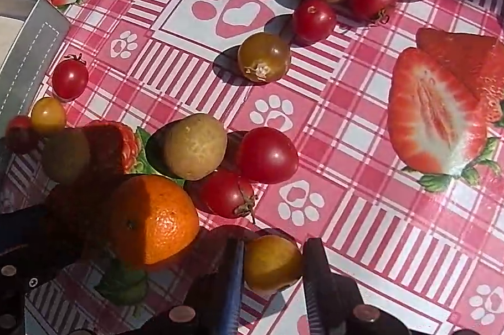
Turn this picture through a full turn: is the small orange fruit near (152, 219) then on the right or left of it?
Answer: Left
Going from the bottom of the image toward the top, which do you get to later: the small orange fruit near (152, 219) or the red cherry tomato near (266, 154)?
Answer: The red cherry tomato
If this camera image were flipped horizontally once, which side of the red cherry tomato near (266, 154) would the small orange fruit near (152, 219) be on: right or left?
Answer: Right
